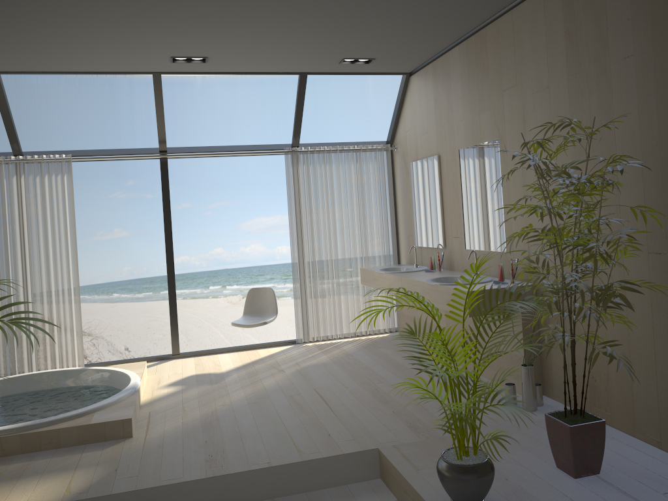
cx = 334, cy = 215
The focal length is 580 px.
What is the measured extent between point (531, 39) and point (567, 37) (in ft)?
1.22

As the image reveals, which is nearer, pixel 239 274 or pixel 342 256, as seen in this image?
pixel 342 256

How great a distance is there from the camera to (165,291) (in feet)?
51.5

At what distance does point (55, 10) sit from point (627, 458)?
4206 mm

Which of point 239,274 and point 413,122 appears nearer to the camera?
point 413,122

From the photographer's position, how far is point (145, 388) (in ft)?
15.9

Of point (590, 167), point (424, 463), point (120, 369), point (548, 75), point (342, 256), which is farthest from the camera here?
point (342, 256)

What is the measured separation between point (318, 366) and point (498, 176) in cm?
230

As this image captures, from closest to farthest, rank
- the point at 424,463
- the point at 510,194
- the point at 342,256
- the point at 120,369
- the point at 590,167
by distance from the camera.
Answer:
the point at 424,463 → the point at 590,167 → the point at 510,194 → the point at 120,369 → the point at 342,256

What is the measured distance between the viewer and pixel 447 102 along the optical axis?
514cm

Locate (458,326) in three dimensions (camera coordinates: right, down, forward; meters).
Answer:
(1.06, 0.94, 4.92)

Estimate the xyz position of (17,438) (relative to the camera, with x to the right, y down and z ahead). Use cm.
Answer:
(-194, 137, 354)

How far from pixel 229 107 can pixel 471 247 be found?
12485 mm

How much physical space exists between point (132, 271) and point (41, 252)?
10336 millimetres

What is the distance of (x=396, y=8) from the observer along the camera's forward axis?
13.2 feet

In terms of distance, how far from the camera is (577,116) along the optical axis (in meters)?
3.50

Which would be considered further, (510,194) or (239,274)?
(239,274)

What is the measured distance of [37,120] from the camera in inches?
567

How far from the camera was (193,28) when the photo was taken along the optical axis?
164 inches

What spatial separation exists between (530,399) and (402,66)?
10.9 feet

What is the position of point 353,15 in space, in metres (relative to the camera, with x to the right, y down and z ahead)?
(0.14, -1.43, 4.11)

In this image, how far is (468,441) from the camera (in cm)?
260

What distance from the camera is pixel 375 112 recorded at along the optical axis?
16417 mm
